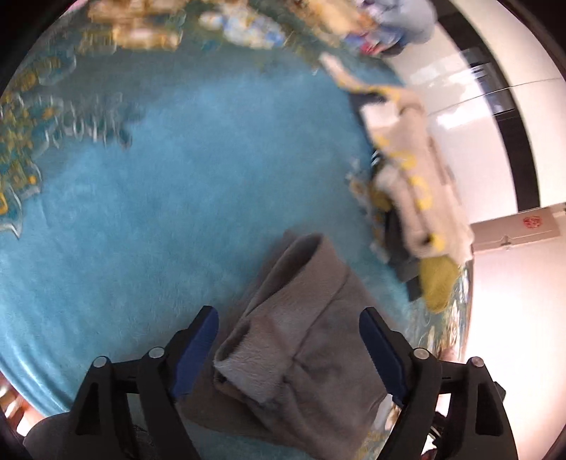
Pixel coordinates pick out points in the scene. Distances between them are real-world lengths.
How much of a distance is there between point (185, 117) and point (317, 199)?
18.4cm

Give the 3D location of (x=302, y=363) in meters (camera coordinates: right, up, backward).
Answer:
(0.015, -0.101, -0.170)

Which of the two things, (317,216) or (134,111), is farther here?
(317,216)

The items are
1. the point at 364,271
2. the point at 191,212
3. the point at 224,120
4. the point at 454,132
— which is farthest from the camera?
the point at 454,132

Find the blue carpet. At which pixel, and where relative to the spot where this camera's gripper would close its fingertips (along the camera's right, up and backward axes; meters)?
(170, 198), offset (-0.094, 0.075, -0.027)

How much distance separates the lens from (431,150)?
0.346 metres

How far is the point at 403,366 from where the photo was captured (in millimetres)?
61

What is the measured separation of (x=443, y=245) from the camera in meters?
0.285

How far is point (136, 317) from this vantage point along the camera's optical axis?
0.127m

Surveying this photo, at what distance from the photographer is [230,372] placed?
0.126 m

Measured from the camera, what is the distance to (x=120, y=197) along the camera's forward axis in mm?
130

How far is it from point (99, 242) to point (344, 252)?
0.275 m

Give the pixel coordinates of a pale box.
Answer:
[513,230]

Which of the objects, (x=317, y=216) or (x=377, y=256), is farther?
(x=377, y=256)

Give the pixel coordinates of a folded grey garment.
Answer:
(283, 354)

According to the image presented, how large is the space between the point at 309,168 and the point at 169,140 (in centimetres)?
17.5

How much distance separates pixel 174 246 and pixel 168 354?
10.9 centimetres

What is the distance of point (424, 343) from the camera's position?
1.551 feet

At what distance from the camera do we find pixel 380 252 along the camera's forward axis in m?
0.350

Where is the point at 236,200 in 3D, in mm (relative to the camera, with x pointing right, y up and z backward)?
(-47, 45, -197)
